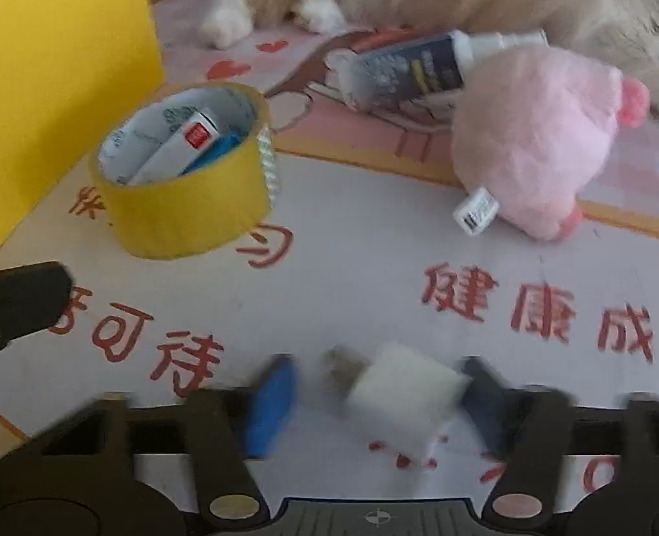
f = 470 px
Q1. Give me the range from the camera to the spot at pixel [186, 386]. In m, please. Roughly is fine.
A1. Somewhere near 0.17m.

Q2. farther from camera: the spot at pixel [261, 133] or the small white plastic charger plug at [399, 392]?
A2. the spot at pixel [261, 133]

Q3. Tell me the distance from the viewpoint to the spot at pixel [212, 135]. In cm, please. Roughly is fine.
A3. The spot at pixel [212, 135] sits about 20cm away.

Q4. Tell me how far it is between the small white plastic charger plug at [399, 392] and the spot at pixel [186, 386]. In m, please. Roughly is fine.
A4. I'd say 0.09m.

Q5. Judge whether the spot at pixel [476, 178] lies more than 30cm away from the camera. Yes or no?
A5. no

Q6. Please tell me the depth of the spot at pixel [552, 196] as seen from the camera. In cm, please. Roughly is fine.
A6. Depth: 18cm.

